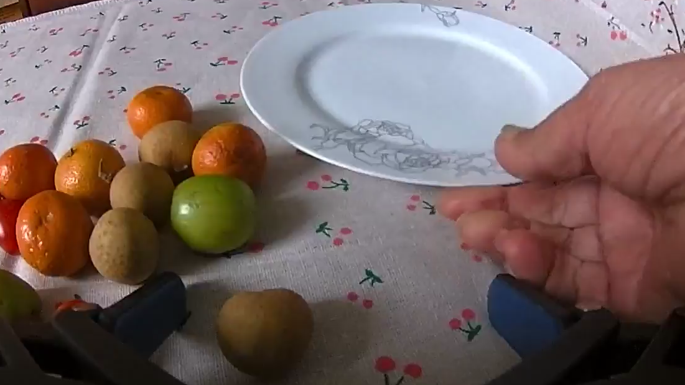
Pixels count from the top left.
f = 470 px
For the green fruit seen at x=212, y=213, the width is 1.2 inches.
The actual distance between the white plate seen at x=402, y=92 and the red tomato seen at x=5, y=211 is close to 8.1 inches.
